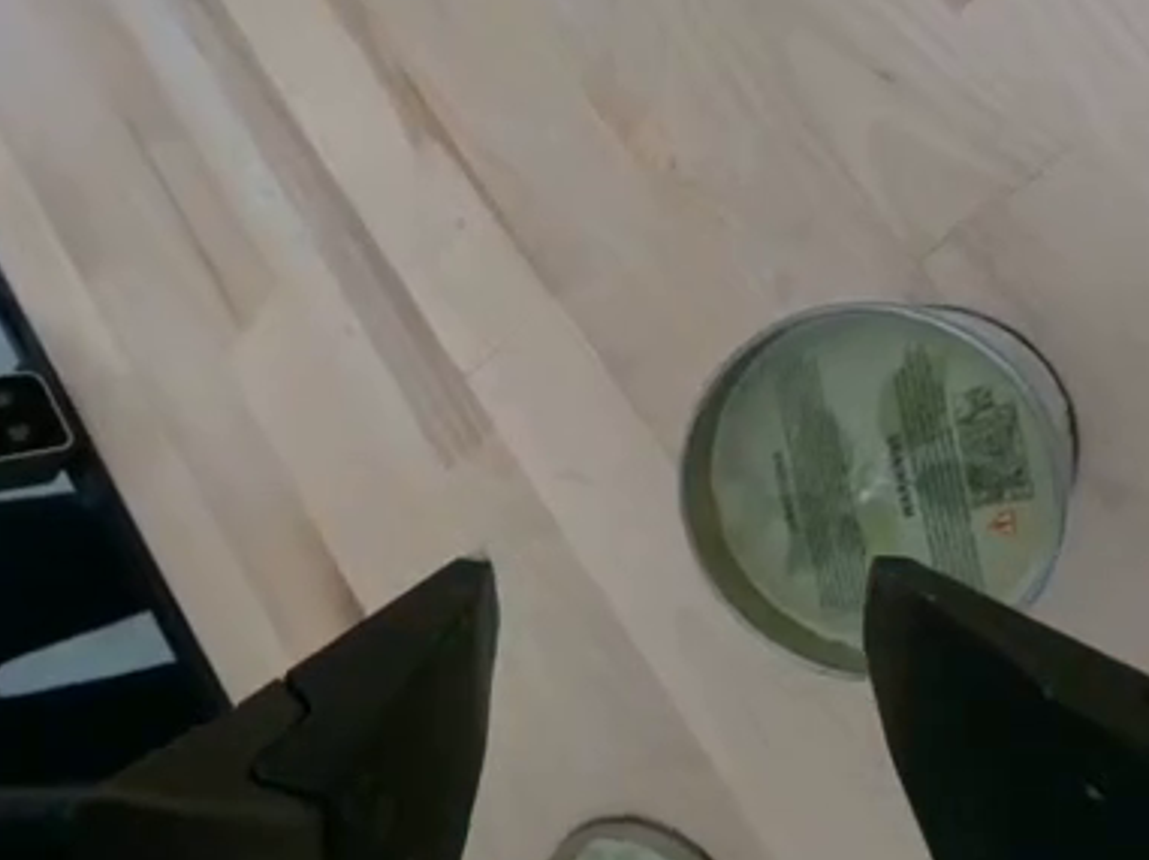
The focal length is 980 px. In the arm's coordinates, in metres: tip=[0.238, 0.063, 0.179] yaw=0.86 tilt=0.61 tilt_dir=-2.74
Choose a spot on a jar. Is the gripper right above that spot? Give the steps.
Jar: pixel (879, 487)
Spot straight below the gripper: (917, 473)
Gap right in the picture ≈ -0.009 m
Gap up in the picture ≈ -0.004 m
Picture right, in the arm's axes = (cos(yaw), sin(yaw)) = (cos(0.86), sin(0.86)) = (0.652, 0.758)
Picture up, in the arm's axes = (-sin(yaw), cos(yaw)) = (-0.758, 0.652)
Move = gap right × picture right + gap up × picture up = -0.009 × (0.652, 0.758) + (-0.004) × (-0.758, 0.652) = (-0.003, -0.009) m
Goal = tip + move = (0.238, 0.063) + (-0.003, -0.009) = (0.235, 0.054) m
Length of the move = √((-0.003)² + (-0.009)²) = 0.009 m
Lined up (within 0.02 m)? 0.009 < 0.02, so yes
